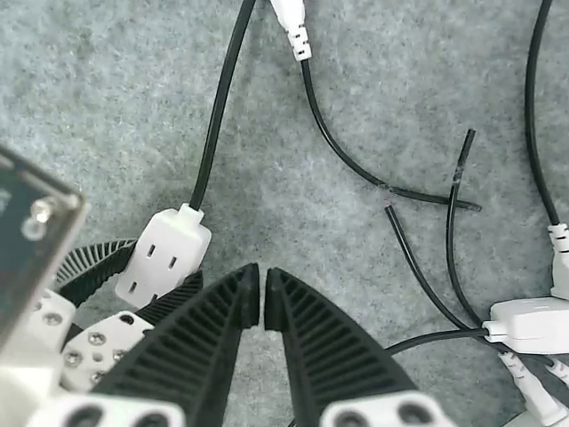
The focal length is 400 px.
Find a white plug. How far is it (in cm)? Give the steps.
Pixel: (172, 244)
Opposite edges: (137, 242), (194, 272)
Apparent span = √((194 − 137)² + (272 − 242)²) = 64 px
Physical span ≈ 3.2 cm
Distance from the camera = focal length × physical span / apparent span = 400 × 3.2 / 64 = 20.0 cm
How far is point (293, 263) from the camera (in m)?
0.224
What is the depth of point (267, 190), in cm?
21.8
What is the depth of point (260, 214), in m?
0.220
